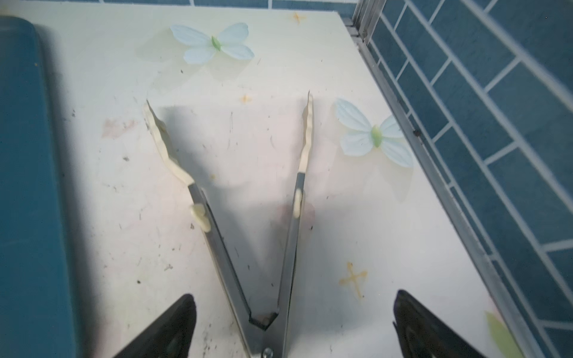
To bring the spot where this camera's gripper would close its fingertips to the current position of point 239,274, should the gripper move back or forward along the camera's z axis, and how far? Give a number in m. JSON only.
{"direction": "forward", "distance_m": 0.064}

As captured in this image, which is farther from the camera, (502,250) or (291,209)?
(502,250)

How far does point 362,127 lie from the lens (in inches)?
9.59

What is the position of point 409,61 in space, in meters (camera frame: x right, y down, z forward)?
(0.184, -0.185, 0.314)

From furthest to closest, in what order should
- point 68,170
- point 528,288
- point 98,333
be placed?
point 528,288, point 68,170, point 98,333

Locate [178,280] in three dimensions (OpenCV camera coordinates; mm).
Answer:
(-84, 65, 150)

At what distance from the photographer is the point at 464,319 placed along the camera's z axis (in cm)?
16.7

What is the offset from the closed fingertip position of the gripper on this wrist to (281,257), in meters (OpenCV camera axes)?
(-0.007, 0.004, 0.074)

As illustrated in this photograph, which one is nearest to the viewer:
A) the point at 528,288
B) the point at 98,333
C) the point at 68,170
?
the point at 98,333

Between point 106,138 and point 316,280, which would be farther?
point 106,138

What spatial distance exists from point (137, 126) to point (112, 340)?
0.170m

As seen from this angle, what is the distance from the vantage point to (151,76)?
0.765 ft

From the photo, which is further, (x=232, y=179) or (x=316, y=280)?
(x=232, y=179)

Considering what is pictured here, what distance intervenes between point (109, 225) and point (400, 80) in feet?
1.382

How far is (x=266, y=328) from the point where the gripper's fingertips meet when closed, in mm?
55

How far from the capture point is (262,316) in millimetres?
148

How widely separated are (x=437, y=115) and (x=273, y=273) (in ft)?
0.981

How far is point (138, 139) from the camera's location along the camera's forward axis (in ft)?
0.643

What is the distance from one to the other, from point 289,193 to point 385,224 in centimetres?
9.6

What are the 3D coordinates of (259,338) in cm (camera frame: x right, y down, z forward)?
(-2.0, 8.8, 12.7)

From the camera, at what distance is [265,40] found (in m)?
0.290

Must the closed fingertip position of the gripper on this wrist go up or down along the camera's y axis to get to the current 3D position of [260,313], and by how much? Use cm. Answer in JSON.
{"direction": "down", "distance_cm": 3.6}

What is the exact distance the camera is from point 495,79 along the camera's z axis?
215mm

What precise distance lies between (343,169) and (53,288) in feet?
0.797

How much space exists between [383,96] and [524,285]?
25.3 cm

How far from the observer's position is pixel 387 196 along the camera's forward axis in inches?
8.17

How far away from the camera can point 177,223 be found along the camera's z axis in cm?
16.8
